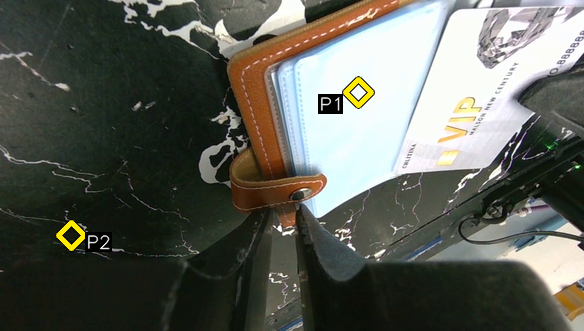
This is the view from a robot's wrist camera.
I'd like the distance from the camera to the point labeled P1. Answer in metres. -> 0.102 meters.
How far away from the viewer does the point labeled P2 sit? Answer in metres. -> 0.110 meters.
